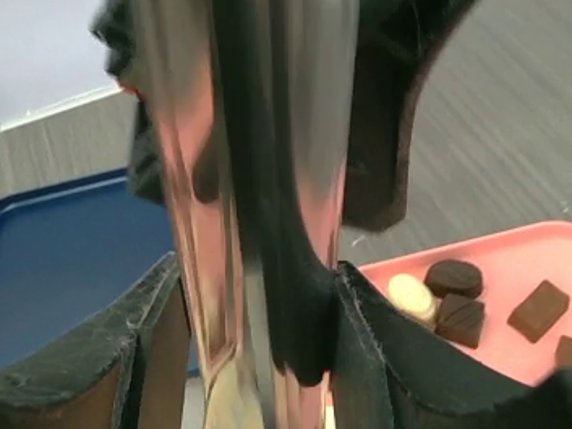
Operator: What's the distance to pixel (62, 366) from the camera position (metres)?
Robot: Pixel (62, 366) sits about 0.077 metres away.
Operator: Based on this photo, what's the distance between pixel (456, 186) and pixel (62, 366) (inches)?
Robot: ~16.3 inches
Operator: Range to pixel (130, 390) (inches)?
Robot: 3.3 inches, roughly.
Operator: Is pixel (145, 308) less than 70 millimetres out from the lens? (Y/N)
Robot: N
